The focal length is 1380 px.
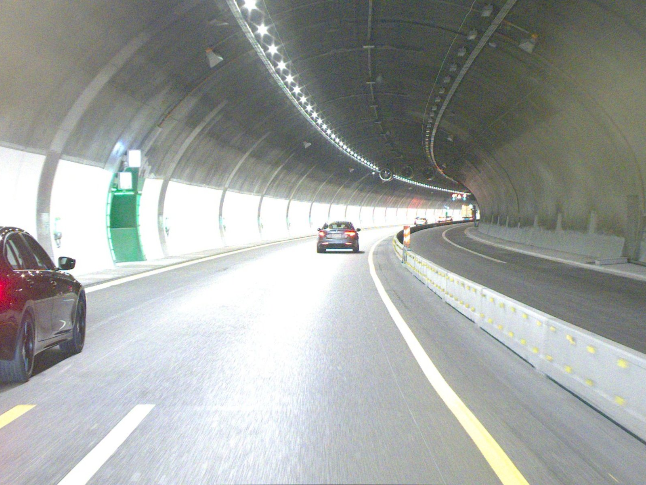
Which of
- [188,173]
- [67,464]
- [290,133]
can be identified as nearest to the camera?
[67,464]

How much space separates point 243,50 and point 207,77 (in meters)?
1.46

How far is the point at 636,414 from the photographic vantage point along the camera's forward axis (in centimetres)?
989

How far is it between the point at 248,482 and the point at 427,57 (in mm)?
49506

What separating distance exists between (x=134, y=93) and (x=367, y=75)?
2792 cm

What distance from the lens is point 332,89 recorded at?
220ft

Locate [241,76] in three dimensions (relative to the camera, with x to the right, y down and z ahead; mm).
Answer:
(-2903, -5849, 49017)

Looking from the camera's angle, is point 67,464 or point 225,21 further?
point 225,21

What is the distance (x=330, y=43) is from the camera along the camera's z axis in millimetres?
50990

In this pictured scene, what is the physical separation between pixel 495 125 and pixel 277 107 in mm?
14610

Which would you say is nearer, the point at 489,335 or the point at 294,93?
the point at 489,335

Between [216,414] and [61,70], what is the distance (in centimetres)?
1972

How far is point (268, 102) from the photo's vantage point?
60977mm

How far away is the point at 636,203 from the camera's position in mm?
47173

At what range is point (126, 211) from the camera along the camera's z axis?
48673mm

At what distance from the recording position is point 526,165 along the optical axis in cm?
7716

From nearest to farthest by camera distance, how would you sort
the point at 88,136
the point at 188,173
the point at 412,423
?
the point at 412,423 < the point at 88,136 < the point at 188,173

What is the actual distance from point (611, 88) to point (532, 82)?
360 inches

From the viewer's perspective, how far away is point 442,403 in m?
11.6

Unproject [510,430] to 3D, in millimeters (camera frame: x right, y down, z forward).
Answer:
(1366, 1360, 10109)

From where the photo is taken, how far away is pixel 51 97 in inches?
1175

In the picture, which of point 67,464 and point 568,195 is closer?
point 67,464

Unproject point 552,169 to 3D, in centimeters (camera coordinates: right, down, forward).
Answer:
(1105, -350, 6651)
